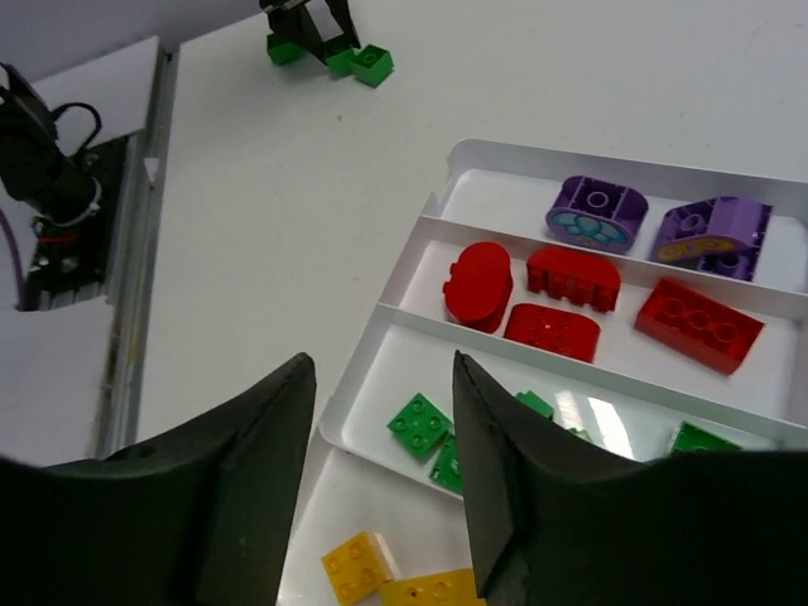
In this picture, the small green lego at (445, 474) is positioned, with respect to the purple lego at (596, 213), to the left.
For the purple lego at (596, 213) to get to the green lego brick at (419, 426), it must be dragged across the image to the left.
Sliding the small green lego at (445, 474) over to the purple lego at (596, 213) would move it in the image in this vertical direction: up.
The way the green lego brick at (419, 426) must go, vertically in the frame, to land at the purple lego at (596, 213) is up.
